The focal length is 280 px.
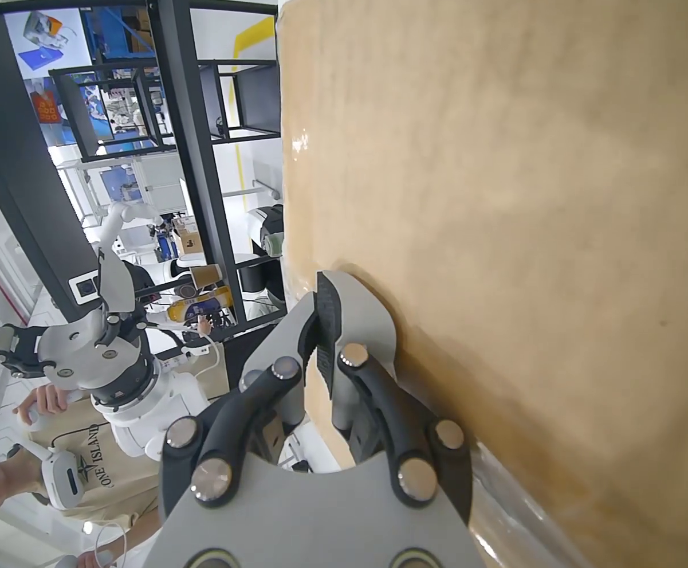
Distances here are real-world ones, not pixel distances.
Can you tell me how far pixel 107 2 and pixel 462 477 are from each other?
0.95 m

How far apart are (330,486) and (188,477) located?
1.24 inches

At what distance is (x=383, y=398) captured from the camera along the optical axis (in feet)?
0.24

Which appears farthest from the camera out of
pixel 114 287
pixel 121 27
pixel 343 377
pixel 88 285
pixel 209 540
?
pixel 121 27

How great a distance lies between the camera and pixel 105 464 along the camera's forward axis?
637 millimetres

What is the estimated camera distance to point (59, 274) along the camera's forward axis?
1.527 ft

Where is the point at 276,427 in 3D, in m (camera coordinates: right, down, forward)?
(-0.020, 0.042, 0.079)

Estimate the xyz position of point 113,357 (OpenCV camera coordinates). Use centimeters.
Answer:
(-20.0, 6.5, 22.5)

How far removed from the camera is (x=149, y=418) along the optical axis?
28.0 cm

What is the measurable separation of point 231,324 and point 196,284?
6.57 inches

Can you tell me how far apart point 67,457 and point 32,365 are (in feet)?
2.37

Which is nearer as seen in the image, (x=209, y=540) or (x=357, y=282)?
(x=209, y=540)

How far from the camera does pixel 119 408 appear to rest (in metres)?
0.25

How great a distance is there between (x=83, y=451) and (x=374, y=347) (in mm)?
959

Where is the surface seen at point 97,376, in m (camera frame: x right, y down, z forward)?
(-0.213, 0.081, 0.222)

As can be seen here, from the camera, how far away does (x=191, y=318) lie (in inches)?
27.87

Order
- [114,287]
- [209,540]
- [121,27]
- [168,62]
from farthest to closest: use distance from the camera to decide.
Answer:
[121,27] → [168,62] → [114,287] → [209,540]

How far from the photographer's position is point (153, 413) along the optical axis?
0.921 feet

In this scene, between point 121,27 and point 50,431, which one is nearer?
point 50,431

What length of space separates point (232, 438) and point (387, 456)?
3.5 centimetres

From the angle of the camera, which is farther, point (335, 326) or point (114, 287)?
point (114, 287)

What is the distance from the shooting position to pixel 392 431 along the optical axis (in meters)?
0.07

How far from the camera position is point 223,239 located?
593 millimetres
